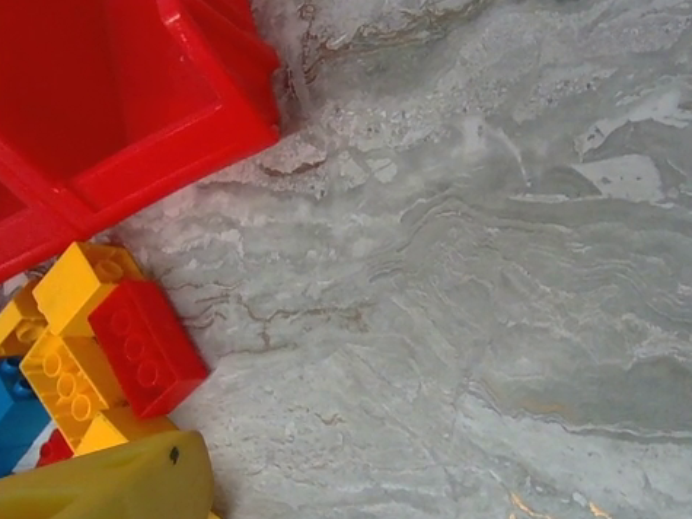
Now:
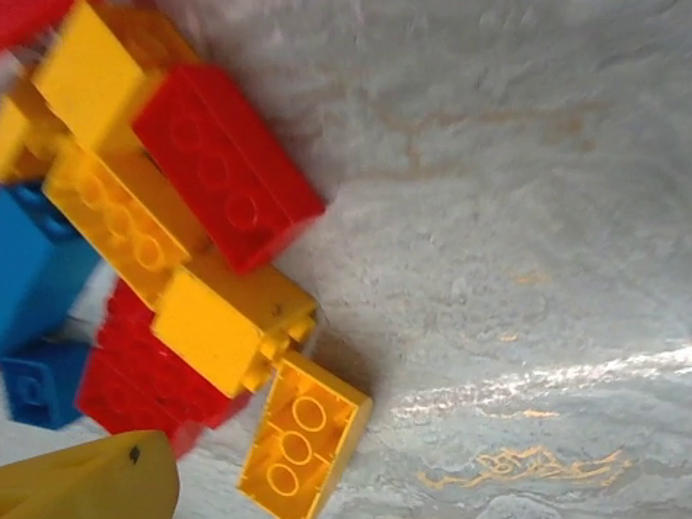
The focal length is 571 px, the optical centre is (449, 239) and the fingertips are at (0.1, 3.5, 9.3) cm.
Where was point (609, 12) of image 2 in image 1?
[374, 250]
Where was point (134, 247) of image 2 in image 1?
[72, 404]
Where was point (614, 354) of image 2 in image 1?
[385, 475]
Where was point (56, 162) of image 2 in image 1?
[33, 345]
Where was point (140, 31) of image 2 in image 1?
[108, 260]
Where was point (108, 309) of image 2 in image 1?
[41, 453]
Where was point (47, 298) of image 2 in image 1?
[1, 450]
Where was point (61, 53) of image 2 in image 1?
[53, 272]
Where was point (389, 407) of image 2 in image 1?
out of view
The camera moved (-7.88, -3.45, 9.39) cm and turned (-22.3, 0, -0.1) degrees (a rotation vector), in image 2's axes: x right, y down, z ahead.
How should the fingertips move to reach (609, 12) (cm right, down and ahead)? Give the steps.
Same point in image 1: (374, 250)
Lens distortion: small
Without the rotation = (374, 250) rotated by (22.3, 0, 0.1) degrees = (369, 17)
Shift in x = 369 − 609 = -240 px
Pixels from centre = 369 − 449 = -80 px
Depth = (focal length × move right − pixels from centre × move ahead) ÷ shift = (571 × (-7.88) − (-80) × 9.39) ÷ (-240) = (-4499.48 − (-751.2)) ÷ (-240) = -3748.28 ÷ (-240) = 15.6 cm
Right of the camera = (x − centre x) × depth ÷ focal length = (609 − 449) × 15.6 ÷ 571 = 4.4 cm
Down from the camera = (y − centre y) × depth ÷ focal length = (12 − 239) × 15.6 ÷ 571 = -6.2 cm
From the fingertips = (right, down, depth) − fingertips = (4.4, -6.2, 15.6) − (0.1, 3.5, 9.3) = (4.3, -9.7, 6.3) cm
Between the fingers? no
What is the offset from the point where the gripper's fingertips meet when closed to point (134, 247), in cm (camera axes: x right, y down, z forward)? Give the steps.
Same point in image 1: (72, 404)
Lens distortion: small
Without the rotation = (72, 404) rotated by (22.3, 0, 0.1) degrees = (85, 177)
Shift in y = 177 − 247 = -70 px
Pixels from centre = 177 − 239 = -62 px
Depth = (focal length × move down − pixels from centre × move ahead) ÷ shift = (571 × (-3.45) − (-62) × 9.39) ÷ (-70) = (-1969.95 − (-582.18)) ÷ (-70) = -1387.77 ÷ (-70) = 19.8 cm
Right of the camera = (x − centre x) × depth ÷ focal length = (134 − 449) × 19.8 ÷ 571 = -10.9 cm
Down from the camera = (y − centre y) × depth ÷ focal length = (247 − 239) × 19.8 ÷ 571 = 0.3 cm
From the fingertips = (right, down, depth) − fingertips = (-10.9, 0.3, 19.8) − (0.1, 3.5, 9.3) = (-11.0, -3.2, 10.5) cm
Between the fingers? no
